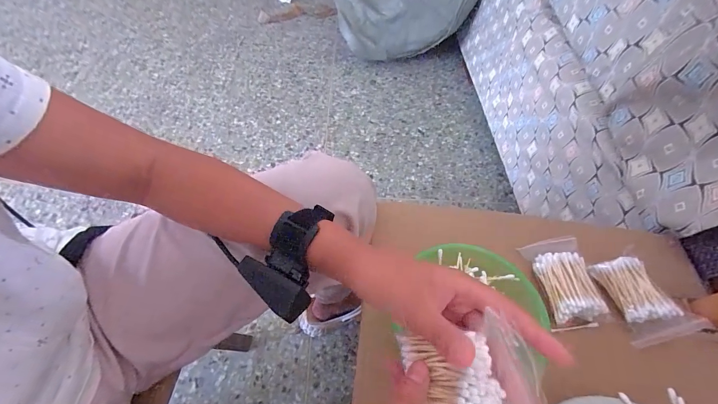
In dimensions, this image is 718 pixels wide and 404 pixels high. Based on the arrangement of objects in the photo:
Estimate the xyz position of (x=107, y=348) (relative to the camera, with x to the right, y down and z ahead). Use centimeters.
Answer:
(-27.9, 16.2, 35.1)

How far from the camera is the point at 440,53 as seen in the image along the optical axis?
134.8 cm

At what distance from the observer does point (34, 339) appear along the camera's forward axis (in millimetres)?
249

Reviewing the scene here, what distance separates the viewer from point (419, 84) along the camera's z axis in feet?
4.372

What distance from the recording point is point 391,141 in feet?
3.743

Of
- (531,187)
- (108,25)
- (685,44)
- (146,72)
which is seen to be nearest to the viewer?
(685,44)

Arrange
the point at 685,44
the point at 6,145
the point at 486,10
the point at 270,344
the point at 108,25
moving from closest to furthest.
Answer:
the point at 6,145
the point at 685,44
the point at 270,344
the point at 486,10
the point at 108,25

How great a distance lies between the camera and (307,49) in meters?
1.404

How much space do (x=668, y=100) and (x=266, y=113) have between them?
1090 millimetres

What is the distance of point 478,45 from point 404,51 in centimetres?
30.5

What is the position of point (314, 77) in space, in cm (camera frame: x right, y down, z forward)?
(-18.6, -51.9, 132.7)

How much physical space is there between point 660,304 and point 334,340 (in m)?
0.615

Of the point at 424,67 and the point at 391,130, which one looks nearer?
the point at 391,130

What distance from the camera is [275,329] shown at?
772 mm

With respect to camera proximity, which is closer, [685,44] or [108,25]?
[685,44]

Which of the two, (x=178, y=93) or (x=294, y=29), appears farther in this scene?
(x=294, y=29)

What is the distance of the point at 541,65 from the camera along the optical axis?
0.816 metres

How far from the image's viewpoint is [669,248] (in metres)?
0.444

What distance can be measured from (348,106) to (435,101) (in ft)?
1.157

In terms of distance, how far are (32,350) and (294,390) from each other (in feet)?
1.847

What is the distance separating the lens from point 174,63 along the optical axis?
1306 mm

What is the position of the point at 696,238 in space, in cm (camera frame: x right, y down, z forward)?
(44.8, 4.8, 42.1)

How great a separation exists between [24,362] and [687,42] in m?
0.818
